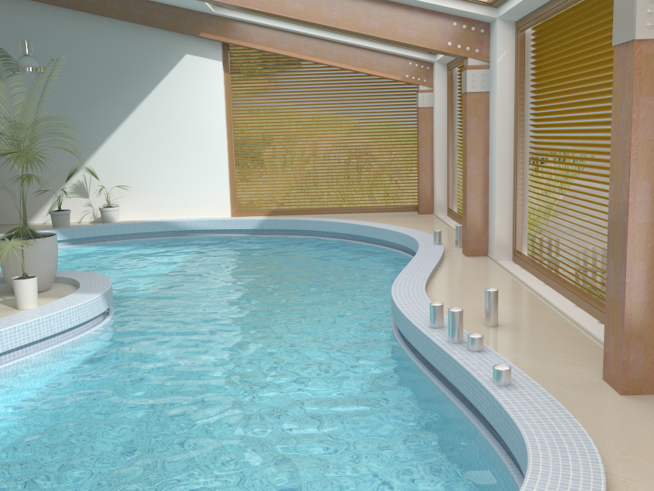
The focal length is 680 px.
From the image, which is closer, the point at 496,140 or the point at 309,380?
the point at 309,380

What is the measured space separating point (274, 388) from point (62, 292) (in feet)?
12.1

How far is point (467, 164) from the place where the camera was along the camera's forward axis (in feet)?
30.1

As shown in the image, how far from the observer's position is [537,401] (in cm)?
414

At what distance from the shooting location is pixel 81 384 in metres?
5.58

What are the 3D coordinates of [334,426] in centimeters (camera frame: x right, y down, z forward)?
(5, 123, 466)

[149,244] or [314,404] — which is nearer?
[314,404]

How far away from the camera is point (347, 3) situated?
8.83 meters

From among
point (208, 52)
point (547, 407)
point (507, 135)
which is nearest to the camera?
point (547, 407)

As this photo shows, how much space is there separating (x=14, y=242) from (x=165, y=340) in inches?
71.1

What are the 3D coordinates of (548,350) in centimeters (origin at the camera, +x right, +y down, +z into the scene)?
(171, 81, 532)

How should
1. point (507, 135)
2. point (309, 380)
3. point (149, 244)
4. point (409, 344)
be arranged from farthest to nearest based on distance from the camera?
1. point (149, 244)
2. point (507, 135)
3. point (409, 344)
4. point (309, 380)

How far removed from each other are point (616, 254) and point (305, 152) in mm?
19320

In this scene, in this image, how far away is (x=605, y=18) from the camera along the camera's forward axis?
6434 millimetres

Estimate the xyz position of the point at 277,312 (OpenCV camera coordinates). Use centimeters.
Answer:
(-56, 75, 772)

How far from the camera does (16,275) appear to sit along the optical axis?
770 centimetres

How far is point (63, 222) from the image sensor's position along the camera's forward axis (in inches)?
536

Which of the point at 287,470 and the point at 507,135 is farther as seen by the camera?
the point at 507,135

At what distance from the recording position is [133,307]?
26.7 ft

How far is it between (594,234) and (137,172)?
11.1 meters

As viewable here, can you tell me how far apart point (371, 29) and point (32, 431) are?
6.40 metres

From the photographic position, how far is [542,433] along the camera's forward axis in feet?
12.1

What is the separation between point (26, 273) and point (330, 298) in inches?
134
